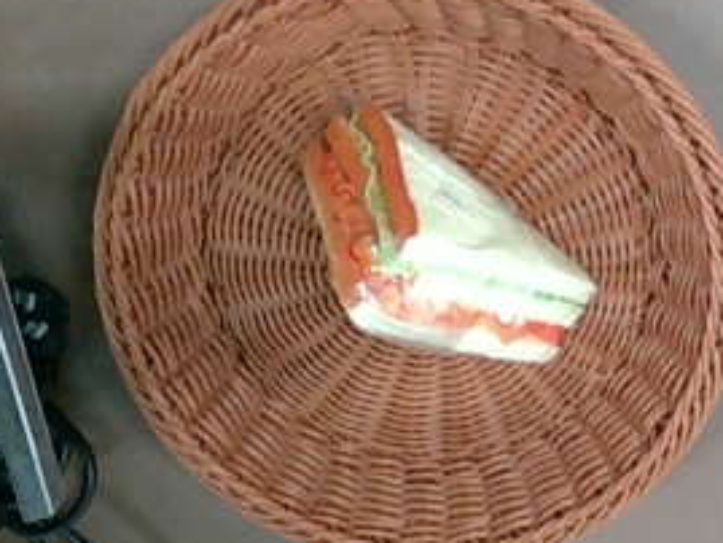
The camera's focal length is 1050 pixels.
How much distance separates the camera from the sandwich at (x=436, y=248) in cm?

39.3

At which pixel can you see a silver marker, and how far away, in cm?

no silver marker in this image

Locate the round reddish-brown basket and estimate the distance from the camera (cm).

(x=221, y=396), 53.7 centimetres

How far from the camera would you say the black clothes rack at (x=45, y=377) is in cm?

not found

